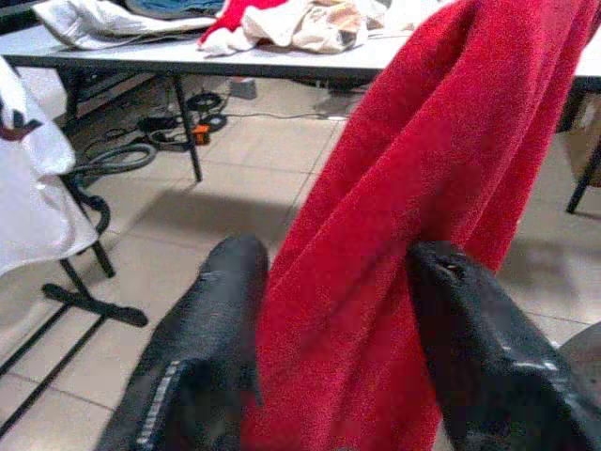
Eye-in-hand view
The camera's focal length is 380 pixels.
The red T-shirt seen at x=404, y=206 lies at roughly 3 inches from the camera.
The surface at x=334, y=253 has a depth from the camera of 4 inches.
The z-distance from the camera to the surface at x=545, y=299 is 41 inches.
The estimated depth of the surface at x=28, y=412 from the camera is 34 inches.
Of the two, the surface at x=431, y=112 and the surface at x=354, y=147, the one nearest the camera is the surface at x=431, y=112.
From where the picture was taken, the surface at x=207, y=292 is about 3 inches away.
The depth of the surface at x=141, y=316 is 40 inches.
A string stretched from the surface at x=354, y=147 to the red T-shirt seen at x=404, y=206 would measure 1 inch.
